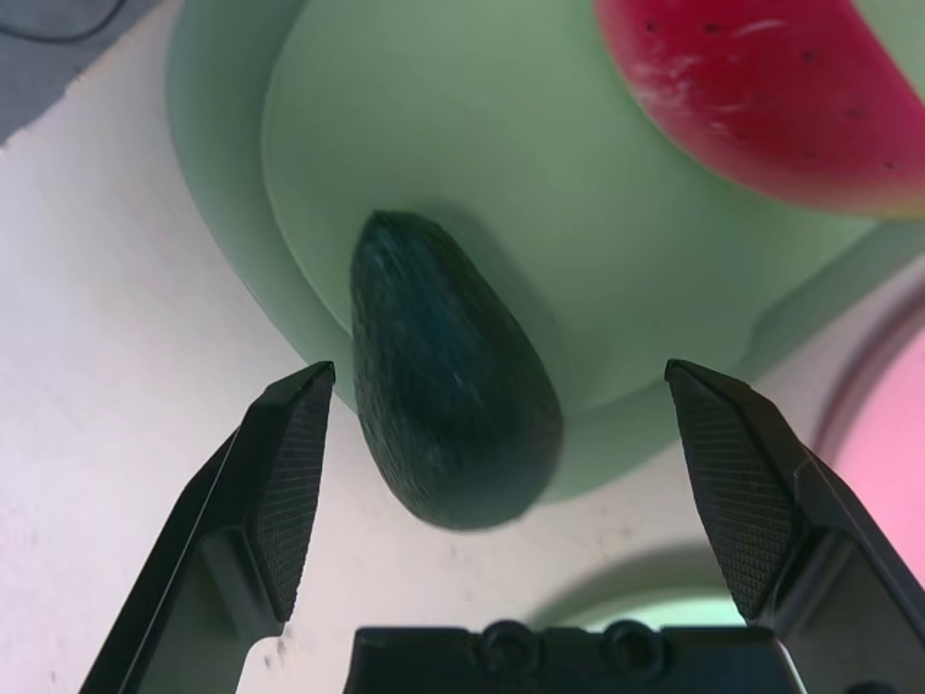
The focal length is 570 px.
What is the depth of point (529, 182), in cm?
18.2
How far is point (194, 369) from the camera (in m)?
0.190
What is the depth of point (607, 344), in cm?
19.7
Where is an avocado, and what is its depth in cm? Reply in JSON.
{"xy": [450, 414], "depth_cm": 13.9}
